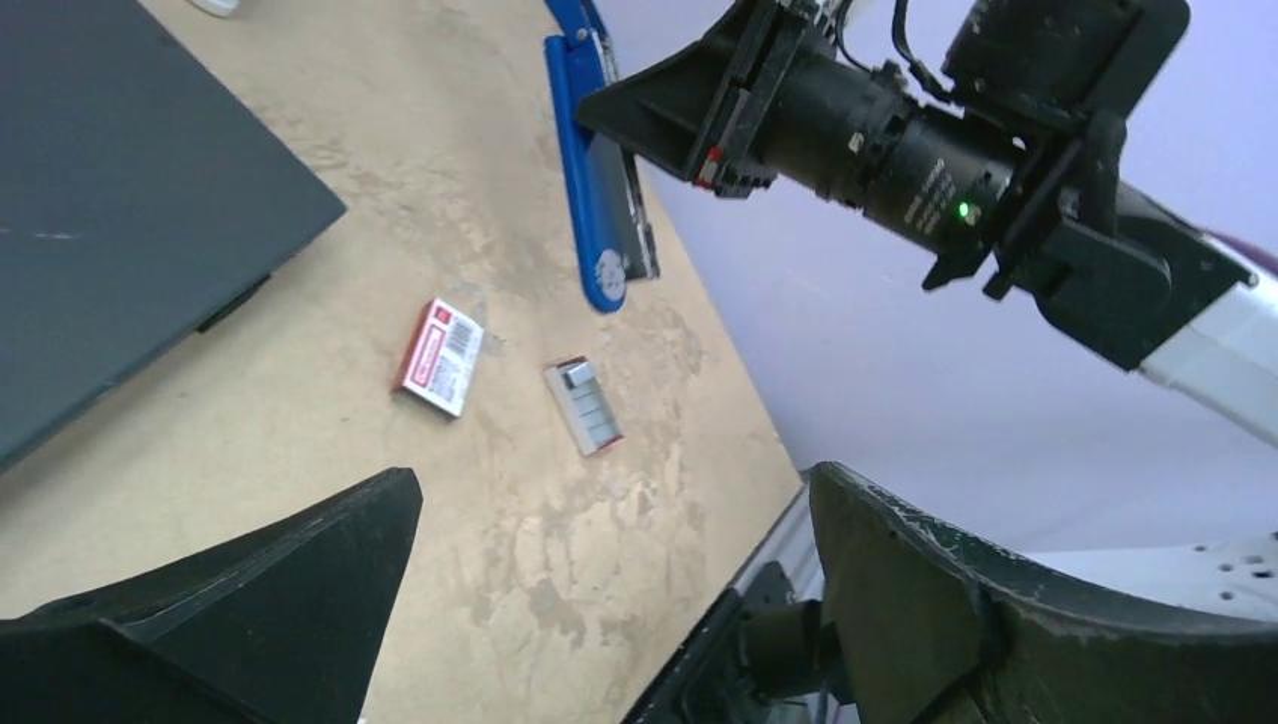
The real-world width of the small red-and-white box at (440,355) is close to 0.039 meters.
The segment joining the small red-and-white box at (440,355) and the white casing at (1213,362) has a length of 0.371 meters.
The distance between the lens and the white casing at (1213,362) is 0.267 meters.
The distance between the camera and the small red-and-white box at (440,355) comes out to 0.373 meters.
